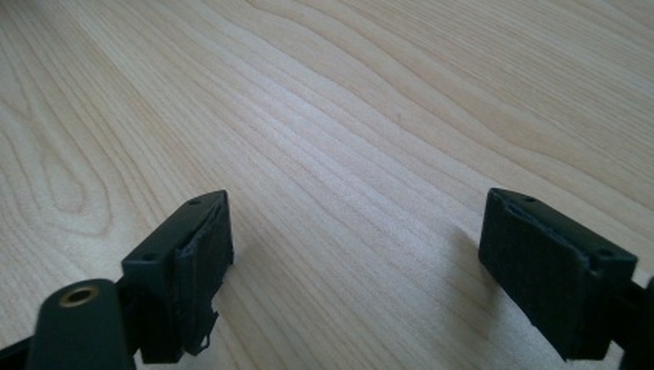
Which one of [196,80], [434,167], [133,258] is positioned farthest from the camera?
[196,80]

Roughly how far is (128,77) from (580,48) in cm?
19.9

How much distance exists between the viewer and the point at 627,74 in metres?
0.14

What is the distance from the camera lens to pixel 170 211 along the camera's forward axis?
10.9cm

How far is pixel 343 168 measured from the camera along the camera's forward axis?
0.12 meters

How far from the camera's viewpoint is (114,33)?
0.511ft

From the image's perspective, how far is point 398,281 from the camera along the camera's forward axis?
99 mm

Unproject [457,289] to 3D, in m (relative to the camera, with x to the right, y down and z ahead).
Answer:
(0.038, 0.031, 0.098)

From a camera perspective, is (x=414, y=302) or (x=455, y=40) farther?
(x=455, y=40)

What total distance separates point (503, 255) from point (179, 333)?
7.3cm

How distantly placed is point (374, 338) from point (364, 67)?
0.11 metres

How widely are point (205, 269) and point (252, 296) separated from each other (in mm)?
34

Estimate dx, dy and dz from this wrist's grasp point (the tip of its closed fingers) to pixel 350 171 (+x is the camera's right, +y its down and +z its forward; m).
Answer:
(0.000, -0.011, 0.006)

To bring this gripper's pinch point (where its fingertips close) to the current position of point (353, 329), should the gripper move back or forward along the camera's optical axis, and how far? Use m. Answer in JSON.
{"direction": "back", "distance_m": 0.019}

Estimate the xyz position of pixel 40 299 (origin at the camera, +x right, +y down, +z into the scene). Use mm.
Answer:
(-82, 33, 96)

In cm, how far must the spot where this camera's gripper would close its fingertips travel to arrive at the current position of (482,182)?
4.6

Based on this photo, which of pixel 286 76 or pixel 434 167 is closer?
pixel 434 167

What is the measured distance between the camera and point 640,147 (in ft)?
0.41

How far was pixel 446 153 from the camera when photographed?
0.400 ft

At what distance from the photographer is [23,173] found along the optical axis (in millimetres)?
117

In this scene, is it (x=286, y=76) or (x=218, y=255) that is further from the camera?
(x=286, y=76)

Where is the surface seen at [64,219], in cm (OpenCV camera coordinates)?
(-8.6, 1.1, 10.9)

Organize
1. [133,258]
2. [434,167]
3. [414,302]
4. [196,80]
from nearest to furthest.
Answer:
[133,258] < [414,302] < [434,167] < [196,80]

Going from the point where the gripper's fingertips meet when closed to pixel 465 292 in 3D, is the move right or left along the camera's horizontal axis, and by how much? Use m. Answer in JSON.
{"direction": "right", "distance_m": 0.032}

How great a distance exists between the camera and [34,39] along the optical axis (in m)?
0.15

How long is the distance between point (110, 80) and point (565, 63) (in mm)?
195

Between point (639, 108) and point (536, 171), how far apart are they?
0.06 m
